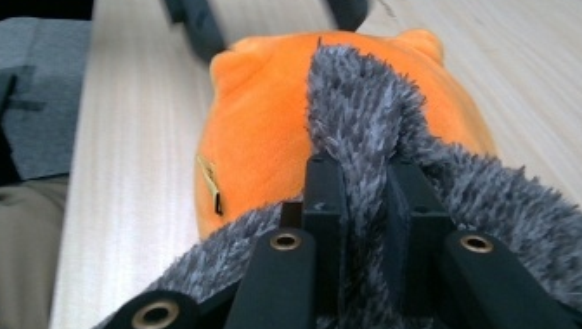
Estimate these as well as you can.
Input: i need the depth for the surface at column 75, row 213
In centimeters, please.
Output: 21.2 centimeters, roughly.
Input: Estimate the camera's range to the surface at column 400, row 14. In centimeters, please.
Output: 34.6 centimeters.
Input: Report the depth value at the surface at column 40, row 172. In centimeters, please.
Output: I'd estimate 107.1 centimeters.
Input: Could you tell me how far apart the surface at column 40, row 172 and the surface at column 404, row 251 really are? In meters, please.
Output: Roughly 1.221 meters in a straight line.
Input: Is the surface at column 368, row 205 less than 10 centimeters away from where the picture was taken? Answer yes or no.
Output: Yes
